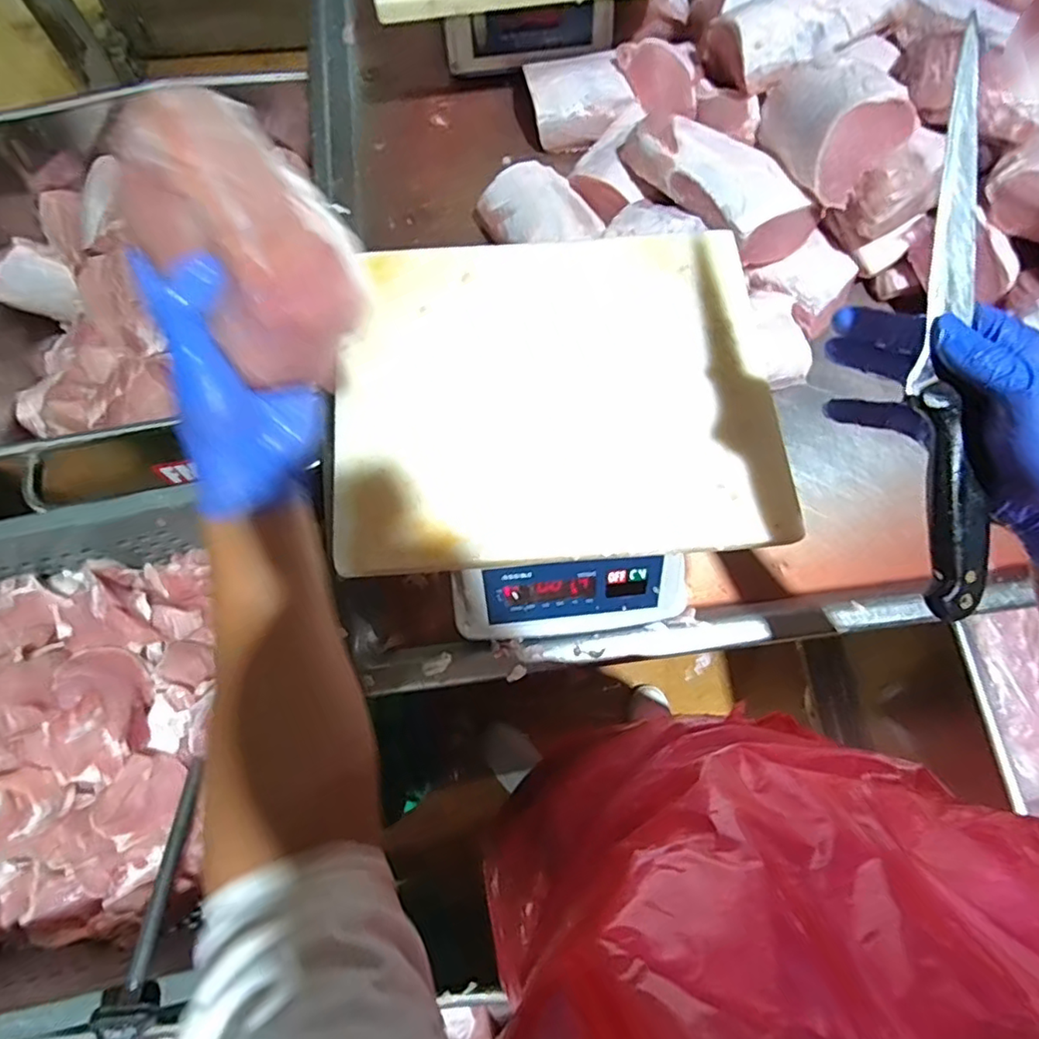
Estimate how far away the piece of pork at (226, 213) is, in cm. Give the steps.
Opposite edges: (125, 104), (338, 360)
Real span across the view ≈ 17.9 cm
Span in the image = √((338 - 125)² + (360 - 104)²) = 333 px
Focal length ≈ 600 px
Distance = focal length · real span / span in the image = 600 · 17.9 / 333 = 32.3 cm
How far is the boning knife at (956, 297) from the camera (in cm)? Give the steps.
Opposite edges: (960, 53), (971, 613)
Real span across the view ≈ 30.2 cm
Span in the image = √((971 - 960)² + (613 - 53)²) = 560 px
Distance = focal length · real span / span in the image = 600 · 30.2 / 560 = 32.4 cm
